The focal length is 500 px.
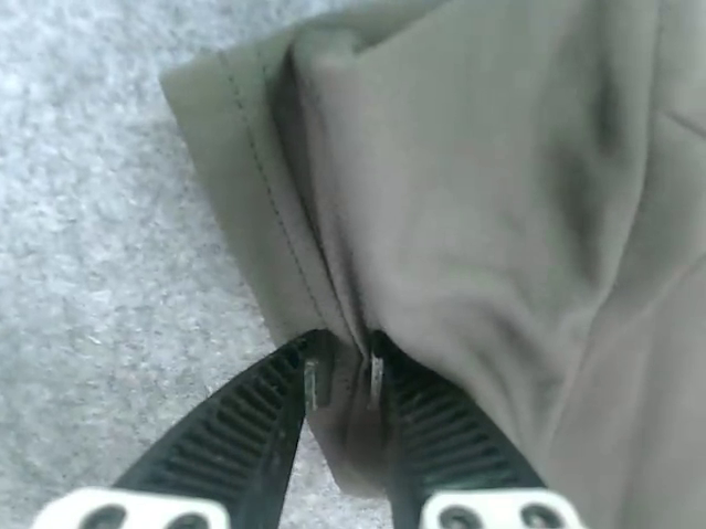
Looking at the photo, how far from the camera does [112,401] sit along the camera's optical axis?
127 millimetres

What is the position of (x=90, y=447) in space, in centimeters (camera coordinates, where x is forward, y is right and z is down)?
(13.4, -7.0, 4.9)

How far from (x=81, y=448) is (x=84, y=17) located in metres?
0.11

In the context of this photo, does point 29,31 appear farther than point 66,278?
No

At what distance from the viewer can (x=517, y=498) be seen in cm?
7.6

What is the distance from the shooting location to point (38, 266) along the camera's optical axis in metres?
0.11

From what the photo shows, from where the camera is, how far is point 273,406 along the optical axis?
9.9 cm

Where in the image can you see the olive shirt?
(475, 199)

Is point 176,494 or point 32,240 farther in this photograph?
point 32,240

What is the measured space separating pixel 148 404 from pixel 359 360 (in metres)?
0.06

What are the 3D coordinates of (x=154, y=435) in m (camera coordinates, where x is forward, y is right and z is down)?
(0.132, -0.052, 0.045)

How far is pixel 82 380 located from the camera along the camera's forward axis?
125 millimetres

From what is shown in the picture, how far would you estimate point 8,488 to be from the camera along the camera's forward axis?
0.14 meters

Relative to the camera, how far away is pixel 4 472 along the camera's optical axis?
0.14 m

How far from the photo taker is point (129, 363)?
123mm

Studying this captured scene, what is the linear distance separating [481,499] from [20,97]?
10.9cm

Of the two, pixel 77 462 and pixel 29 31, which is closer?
pixel 29 31

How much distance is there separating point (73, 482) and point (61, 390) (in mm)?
32
